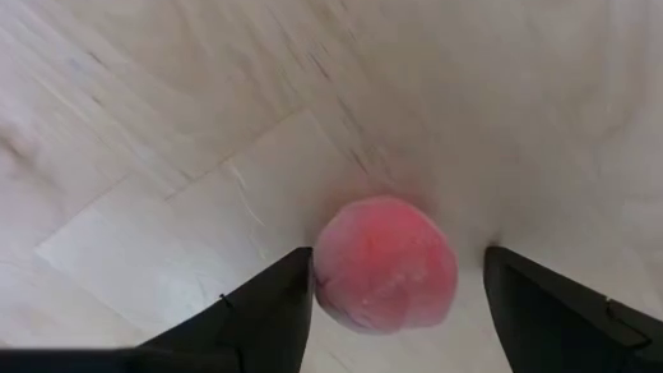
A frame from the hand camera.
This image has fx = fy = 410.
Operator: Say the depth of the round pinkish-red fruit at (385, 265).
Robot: 9.1 cm
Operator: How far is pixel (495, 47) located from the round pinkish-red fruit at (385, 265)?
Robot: 5.0 cm
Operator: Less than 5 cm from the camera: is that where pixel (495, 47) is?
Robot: no
